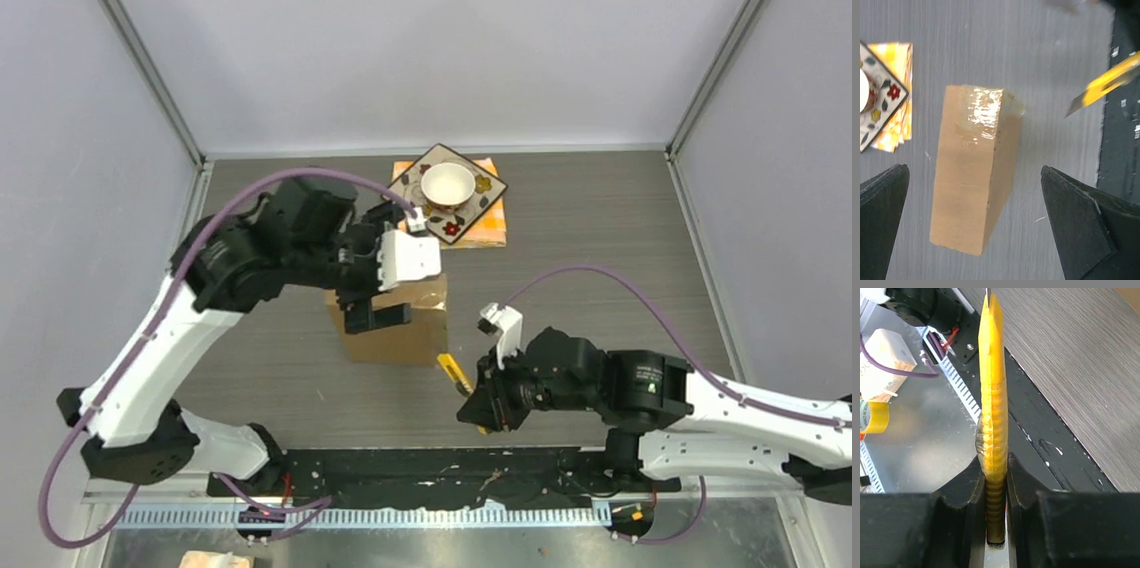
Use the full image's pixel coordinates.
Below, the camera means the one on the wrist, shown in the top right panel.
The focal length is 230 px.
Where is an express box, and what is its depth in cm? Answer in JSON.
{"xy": [973, 186], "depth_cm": 24.0}
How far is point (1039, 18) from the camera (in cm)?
46.0
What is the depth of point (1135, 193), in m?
0.424
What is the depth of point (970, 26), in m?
0.506
